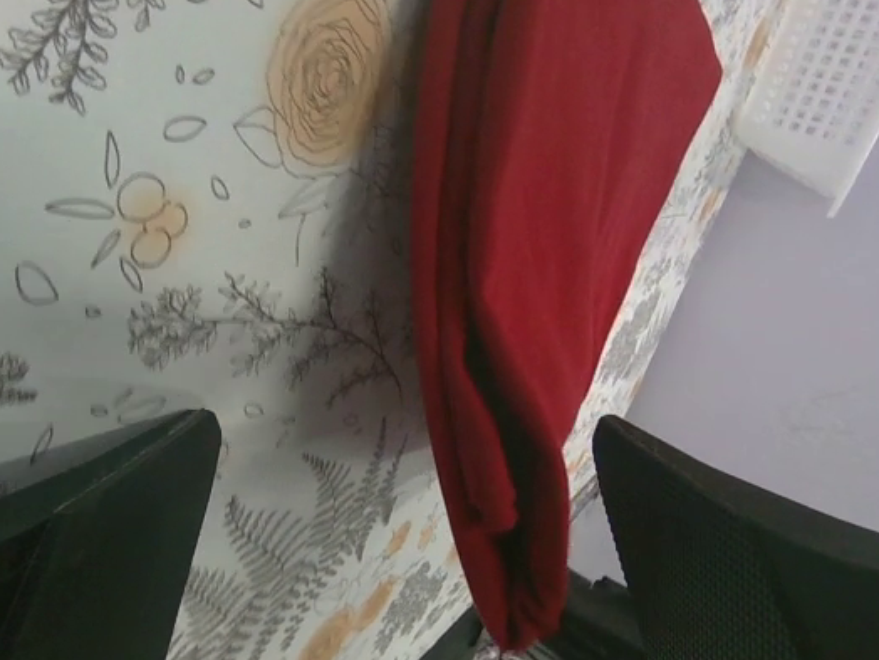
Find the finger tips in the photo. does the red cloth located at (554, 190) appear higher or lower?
higher
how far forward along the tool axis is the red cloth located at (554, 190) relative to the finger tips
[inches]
2.9
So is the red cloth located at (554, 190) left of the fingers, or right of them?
right
